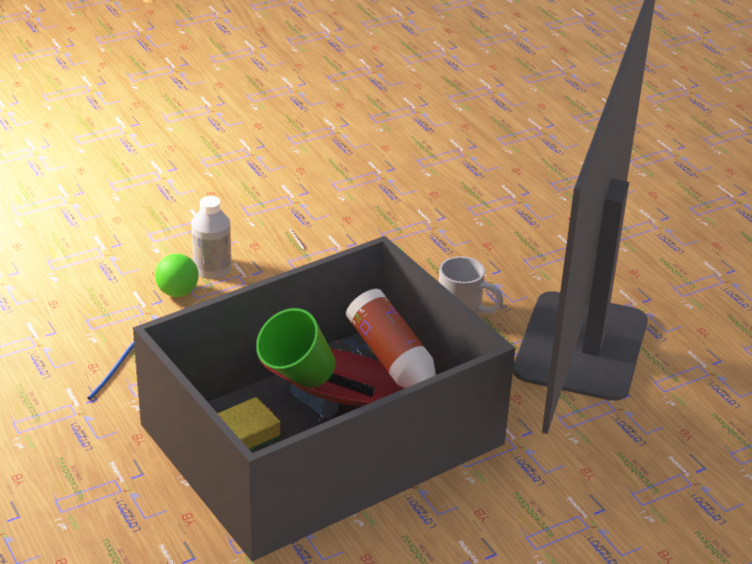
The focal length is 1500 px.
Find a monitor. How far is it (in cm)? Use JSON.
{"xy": [593, 261], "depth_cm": 208.3}
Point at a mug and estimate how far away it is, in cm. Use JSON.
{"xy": [468, 283], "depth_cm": 221.1}
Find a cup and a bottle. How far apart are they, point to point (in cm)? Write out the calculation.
Cup: pixel (292, 344), depth ≈ 195.5 cm
Bottle: pixel (390, 338), depth ≈ 198.9 cm
Offset across the image ≈ 12.8 cm
Depth offset = 198.9 - 195.5 = 3.4 cm
Distance = sqrt(offset across the image^2 + depth offset^2) = sqrt(12.8^2 + 3.4^2) = 13.2 cm
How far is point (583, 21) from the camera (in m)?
3.084
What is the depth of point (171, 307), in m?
2.266
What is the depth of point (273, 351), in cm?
193.0
